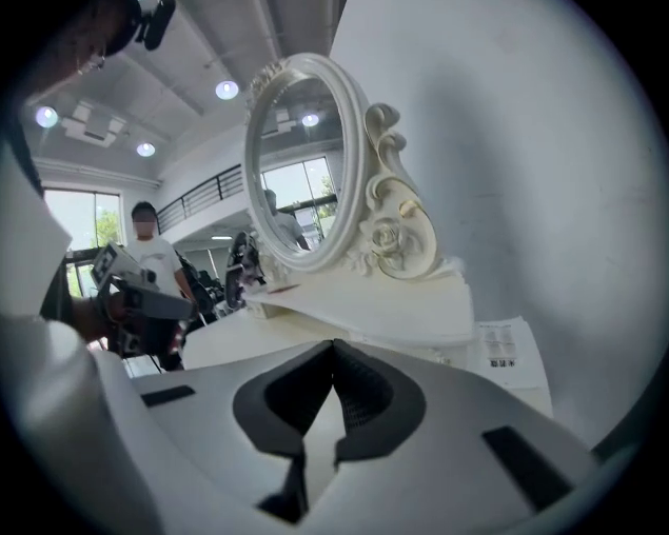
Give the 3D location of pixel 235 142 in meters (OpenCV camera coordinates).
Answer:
(-2.711, -3.400, 3.224)

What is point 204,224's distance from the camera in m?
3.77

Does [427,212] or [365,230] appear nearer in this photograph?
[427,212]

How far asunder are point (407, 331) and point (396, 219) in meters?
0.18

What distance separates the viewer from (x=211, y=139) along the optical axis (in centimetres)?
309.5

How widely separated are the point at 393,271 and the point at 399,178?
0.16 metres

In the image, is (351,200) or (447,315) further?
(351,200)

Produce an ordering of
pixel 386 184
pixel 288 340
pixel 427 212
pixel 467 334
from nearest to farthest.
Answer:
pixel 467 334 < pixel 427 212 < pixel 386 184 < pixel 288 340

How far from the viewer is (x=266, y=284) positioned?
62.5 cm

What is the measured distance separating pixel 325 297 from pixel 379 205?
0.23 metres

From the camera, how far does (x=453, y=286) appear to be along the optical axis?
0.709 ft

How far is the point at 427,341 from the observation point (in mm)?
144

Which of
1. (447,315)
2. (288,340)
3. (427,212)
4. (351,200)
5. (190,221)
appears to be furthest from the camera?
(190,221)

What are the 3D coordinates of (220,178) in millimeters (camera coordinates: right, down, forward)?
(-3157, -2454, 3487)

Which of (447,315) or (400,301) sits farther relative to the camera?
(400,301)

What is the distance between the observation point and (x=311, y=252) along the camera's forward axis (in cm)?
42.0

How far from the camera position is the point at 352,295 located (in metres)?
0.34

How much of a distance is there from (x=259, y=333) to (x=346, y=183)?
1.540 feet

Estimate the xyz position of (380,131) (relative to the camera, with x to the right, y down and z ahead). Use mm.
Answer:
(80, -234, 216)

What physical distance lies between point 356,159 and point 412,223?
0.491 ft

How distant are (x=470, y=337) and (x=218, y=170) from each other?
17.855 feet

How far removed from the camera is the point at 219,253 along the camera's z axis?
14.982 ft

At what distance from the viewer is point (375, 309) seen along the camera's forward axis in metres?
0.25
